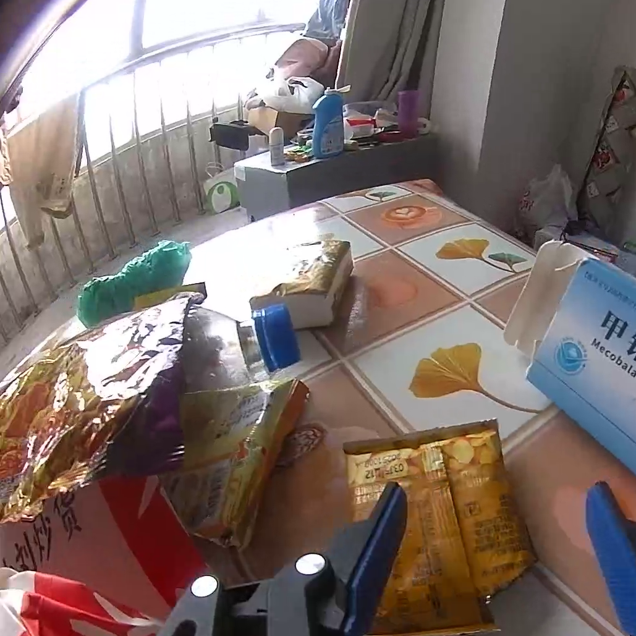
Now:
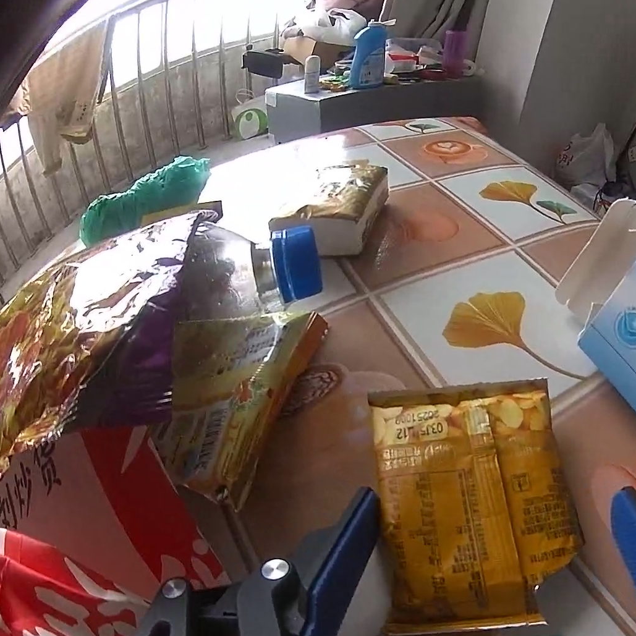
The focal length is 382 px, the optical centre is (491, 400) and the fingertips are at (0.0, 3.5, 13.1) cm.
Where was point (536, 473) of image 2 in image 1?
[485, 499]
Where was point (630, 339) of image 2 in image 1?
[569, 366]
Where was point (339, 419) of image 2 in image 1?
[324, 469]
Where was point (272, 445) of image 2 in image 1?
[269, 494]
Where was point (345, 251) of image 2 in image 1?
[318, 323]
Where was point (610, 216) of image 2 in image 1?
[540, 259]
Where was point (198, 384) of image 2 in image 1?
[200, 447]
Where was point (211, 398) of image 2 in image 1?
[212, 459]
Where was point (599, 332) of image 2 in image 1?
[543, 366]
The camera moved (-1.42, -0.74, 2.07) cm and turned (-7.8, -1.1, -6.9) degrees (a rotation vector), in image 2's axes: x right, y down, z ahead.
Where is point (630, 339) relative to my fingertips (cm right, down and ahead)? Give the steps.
Same point in image 1: (569, 366)
Lens distortion: too large to triangulate
Depth ≈ 14.8 cm
Right of the camera ≈ 5.7 cm
Down from the camera ≈ -2.5 cm
Offset = (right, down, depth) − fingertips = (5.7, -2.5, 14.8) − (0.0, 3.5, 13.1) = (5.7, -6.0, 1.7) cm
Between the fingers? no
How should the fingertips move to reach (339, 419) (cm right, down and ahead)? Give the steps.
Same point in image 1: (324, 469)
Lens distortion: too large to triangulate
Depth ≈ 14.0 cm
Right of the camera ≈ -5.9 cm
Down from the camera ≈ 0.7 cm
Offset = (right, down, depth) − fingertips = (-5.9, 0.7, 14.0) − (0.0, 3.5, 13.1) = (-5.9, -2.8, 0.9) cm
Between the fingers? no
